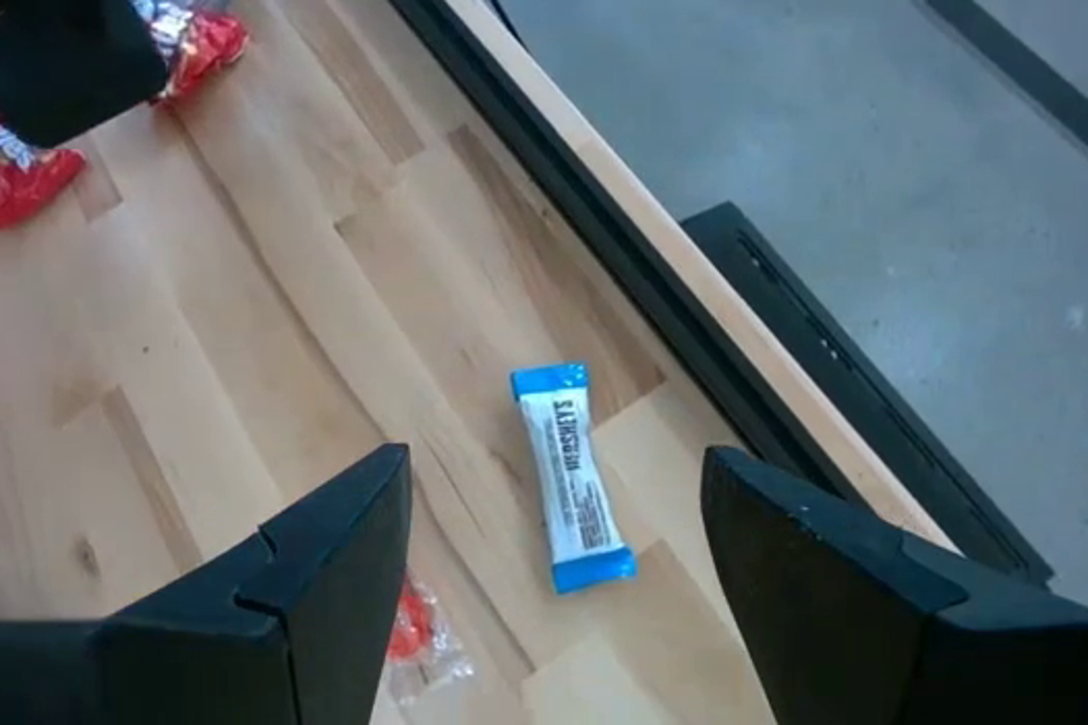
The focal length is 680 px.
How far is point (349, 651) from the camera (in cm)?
7.3
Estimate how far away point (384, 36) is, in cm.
37.7
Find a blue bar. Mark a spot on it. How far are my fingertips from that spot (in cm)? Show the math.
Where the fingertips would meet: at (575, 483), depth ≈ 10.9 cm
Blue bar: at (570, 477), depth ≈ 28.1 cm
Forward = object depth - fingertip depth = 28.1 - 10.9 = 17.2 cm
Right of the fingertips ≈ 1.5 cm
Down from the fingertips ≈ 2.7 cm
Distance = √(forward² + right² + down²) = √(17.2² + 1.5² + 2.7²) = 17.5 cm
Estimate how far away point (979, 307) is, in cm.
113.6
